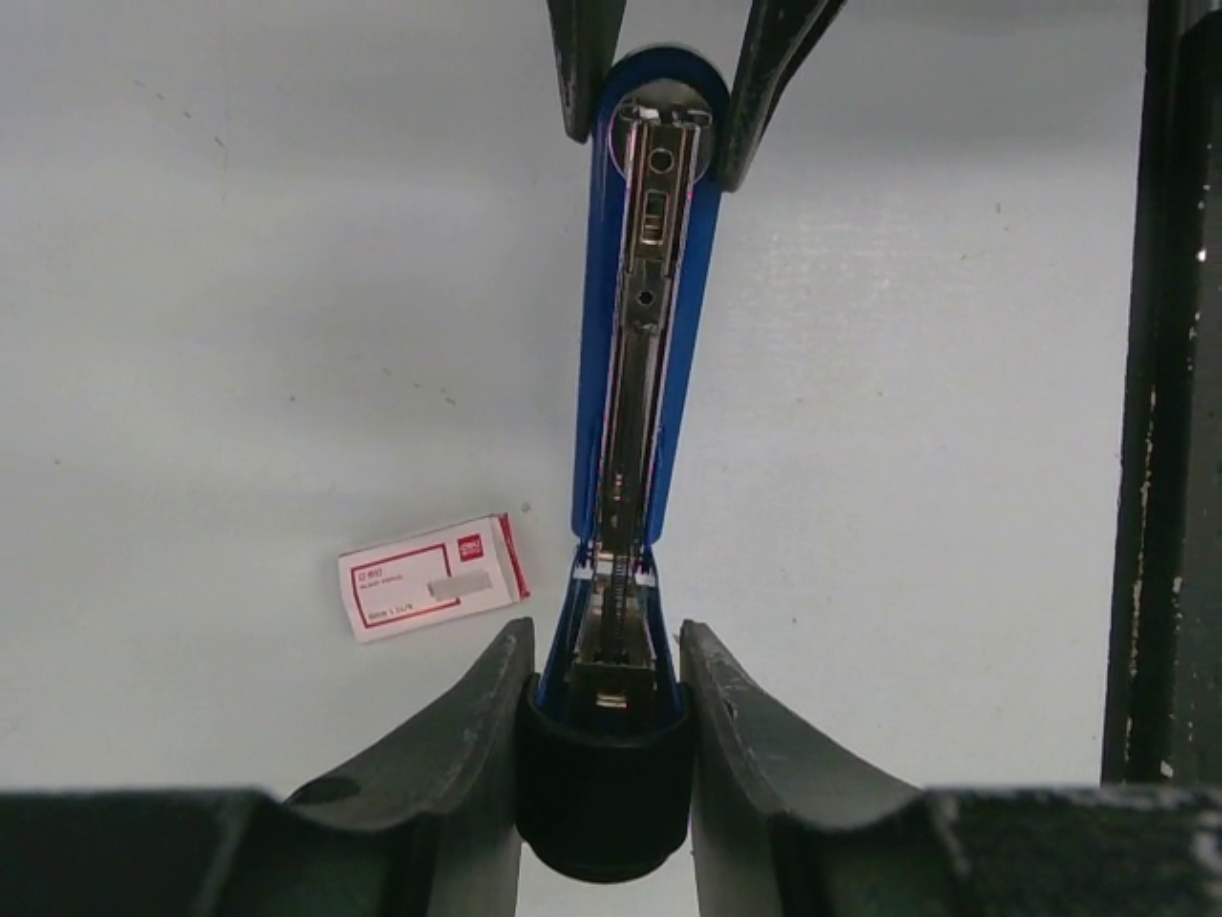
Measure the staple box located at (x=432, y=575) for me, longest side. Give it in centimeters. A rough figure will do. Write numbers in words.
Seven centimetres.

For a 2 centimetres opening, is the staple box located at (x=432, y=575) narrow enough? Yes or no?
No.

